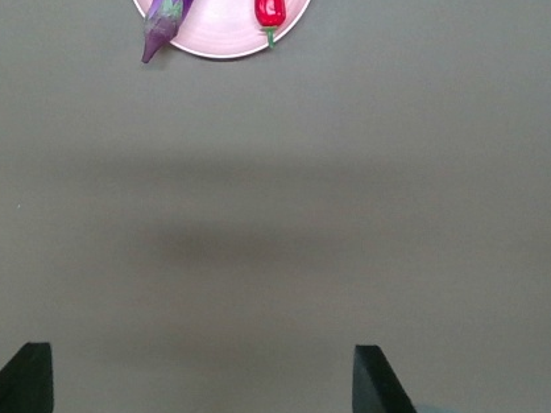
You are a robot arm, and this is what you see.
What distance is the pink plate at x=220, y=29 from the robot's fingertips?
The fingertips are 0.428 meters from the pink plate at x=220, y=29.
